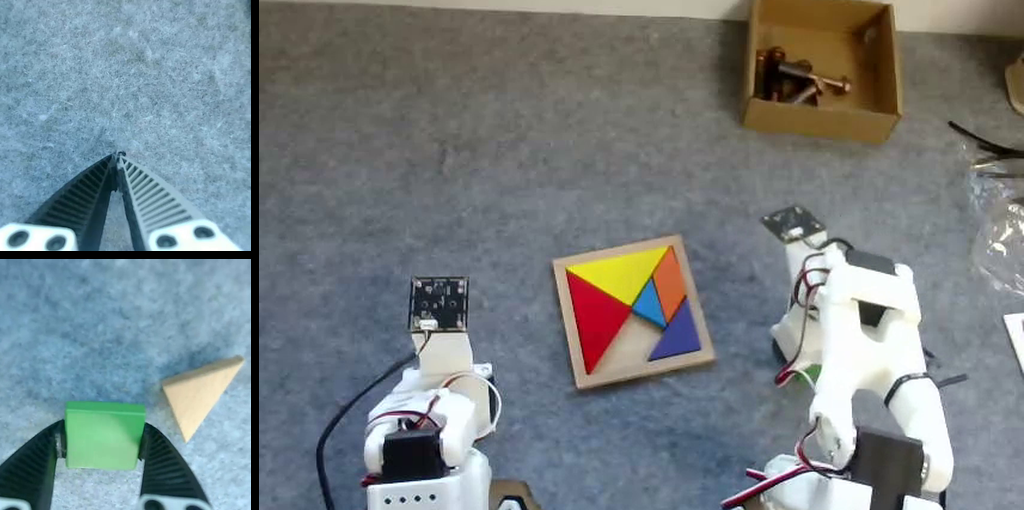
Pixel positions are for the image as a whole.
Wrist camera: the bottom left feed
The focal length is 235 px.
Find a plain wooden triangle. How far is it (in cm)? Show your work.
Location: (198, 397)
Edges: (179, 374), (216, 401)
Apparent size = √((216 − 179)² + (401 − 374)²) = 46 px
Physical size ≈ 2.1 cm
Distance from the camera = focal length × physical size ÷ apparent size = 235 × 2.1 ÷ 46 = 10.7 cm
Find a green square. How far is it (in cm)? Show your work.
Location: (101, 426)
Edges: (65, 433), (141, 437)
Apparent size = √((141 − 65)² + (437 − 433)²) = 76 px
Physical size ≈ 3.5 cm
Distance from the camera = focal length × physical size ÷ apparent size = 235 × 3.5 ÷ 76 = 10.8 cm
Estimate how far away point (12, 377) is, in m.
0.12
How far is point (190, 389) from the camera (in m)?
0.11
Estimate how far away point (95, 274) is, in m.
0.10
